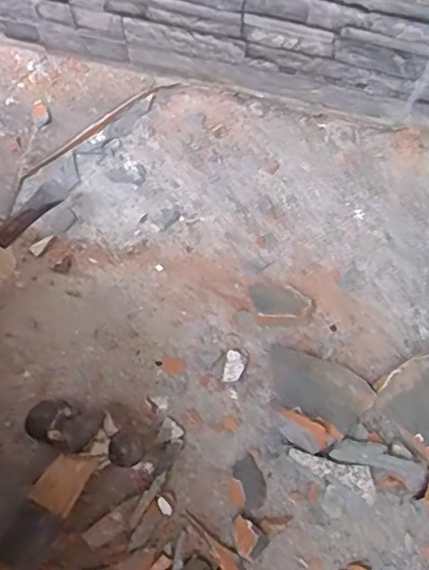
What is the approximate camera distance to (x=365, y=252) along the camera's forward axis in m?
0.557

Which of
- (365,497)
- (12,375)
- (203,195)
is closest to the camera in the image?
(365,497)

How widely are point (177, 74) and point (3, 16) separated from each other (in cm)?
16.6

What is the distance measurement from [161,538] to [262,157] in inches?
14.07

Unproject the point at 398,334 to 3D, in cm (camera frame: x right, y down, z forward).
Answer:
(16.5, 4.5, 53.3)

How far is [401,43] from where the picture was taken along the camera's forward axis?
476 millimetres

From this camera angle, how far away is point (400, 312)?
0.538 meters

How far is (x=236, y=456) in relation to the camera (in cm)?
50.6

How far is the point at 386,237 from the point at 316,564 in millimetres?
294

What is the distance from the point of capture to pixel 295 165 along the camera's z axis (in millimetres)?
584

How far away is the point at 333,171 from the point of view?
1.907 ft

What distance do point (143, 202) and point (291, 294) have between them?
167mm

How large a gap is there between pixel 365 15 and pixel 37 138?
0.312 meters

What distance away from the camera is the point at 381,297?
543 mm

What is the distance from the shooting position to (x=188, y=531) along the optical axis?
0.485 m

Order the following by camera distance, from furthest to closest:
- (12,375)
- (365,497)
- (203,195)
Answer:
(203,195)
(12,375)
(365,497)

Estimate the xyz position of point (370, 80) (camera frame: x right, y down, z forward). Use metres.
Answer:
(0.136, -0.178, 0.523)

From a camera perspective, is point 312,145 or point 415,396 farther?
point 312,145

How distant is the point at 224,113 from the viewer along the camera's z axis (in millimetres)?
597

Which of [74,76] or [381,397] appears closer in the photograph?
[381,397]

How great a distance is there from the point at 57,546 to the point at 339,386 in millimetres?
262

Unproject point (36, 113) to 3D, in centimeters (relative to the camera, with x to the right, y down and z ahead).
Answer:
(-17.0, -16.4, 58.1)

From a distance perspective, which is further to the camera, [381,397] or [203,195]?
[203,195]
